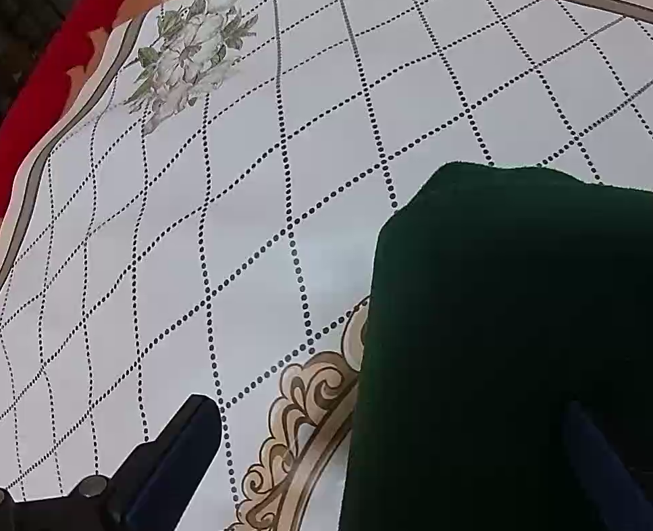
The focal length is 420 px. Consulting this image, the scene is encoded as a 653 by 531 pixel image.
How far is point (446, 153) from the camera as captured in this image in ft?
0.64

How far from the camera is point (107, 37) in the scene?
337mm

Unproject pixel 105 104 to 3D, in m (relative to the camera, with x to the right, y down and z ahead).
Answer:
(-0.192, -0.135, 0.299)

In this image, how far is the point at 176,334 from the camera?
0.20m

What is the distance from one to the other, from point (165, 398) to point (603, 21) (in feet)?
1.15

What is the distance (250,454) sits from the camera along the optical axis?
179 millimetres

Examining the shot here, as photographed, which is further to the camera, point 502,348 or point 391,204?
point 391,204

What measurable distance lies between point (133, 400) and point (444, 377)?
0.17 meters

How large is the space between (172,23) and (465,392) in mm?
369

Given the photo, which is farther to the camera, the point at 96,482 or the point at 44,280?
the point at 44,280

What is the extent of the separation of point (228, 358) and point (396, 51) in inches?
7.80

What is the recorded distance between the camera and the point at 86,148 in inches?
11.27

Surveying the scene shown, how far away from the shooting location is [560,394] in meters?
0.10

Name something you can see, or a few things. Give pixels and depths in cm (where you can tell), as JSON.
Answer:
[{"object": "quilted white bedspread", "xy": [252, 168], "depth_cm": 22.3}, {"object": "dark green garment", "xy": [589, 360]}]

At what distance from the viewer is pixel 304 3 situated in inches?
10.61

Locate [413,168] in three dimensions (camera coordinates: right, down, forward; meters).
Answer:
(0.042, -0.048, 0.196)

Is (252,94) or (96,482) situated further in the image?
(252,94)

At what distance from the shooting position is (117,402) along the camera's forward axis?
0.663ft
